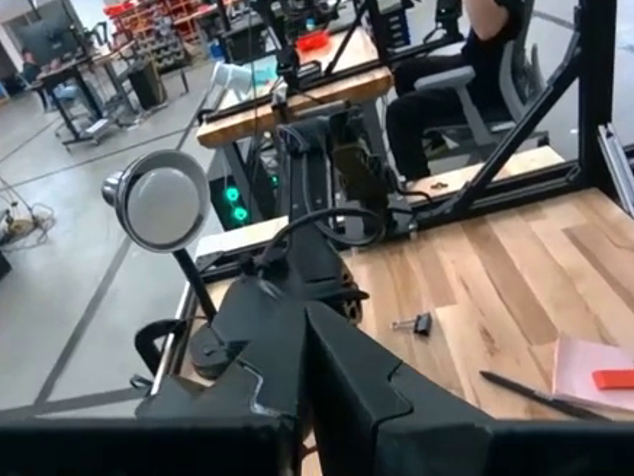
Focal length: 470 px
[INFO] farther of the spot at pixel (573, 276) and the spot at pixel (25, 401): spot at pixel (25, 401)
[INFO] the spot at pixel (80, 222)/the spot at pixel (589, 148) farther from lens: spot at pixel (80, 222)
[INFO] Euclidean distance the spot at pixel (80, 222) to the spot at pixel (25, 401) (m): 1.9
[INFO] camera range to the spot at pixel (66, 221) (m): 3.8
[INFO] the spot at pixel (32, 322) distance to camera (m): 2.6
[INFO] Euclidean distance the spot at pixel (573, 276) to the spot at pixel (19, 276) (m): 3.5
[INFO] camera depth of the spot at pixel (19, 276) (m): 3.2
